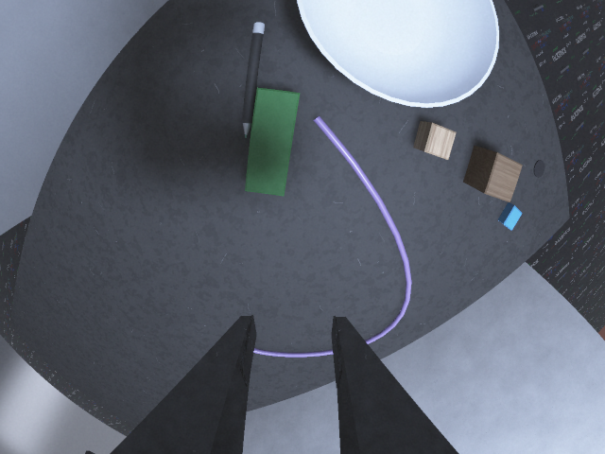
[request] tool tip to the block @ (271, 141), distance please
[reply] Approximately 14.6 centimeters.
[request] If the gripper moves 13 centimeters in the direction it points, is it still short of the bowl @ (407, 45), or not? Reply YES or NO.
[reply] YES.
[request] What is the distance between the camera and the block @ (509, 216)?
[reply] Approximately 23.9 centimeters.
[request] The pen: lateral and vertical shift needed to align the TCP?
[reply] Left 3.7 centimeters, up 10.4 centimeters.
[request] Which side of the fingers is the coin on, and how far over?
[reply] Right 29.7 centimeters.
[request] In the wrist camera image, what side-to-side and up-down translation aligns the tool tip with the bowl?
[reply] Right 9.5 centimeters, up 14.0 centimeters.
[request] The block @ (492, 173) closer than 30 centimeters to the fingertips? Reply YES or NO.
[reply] YES.
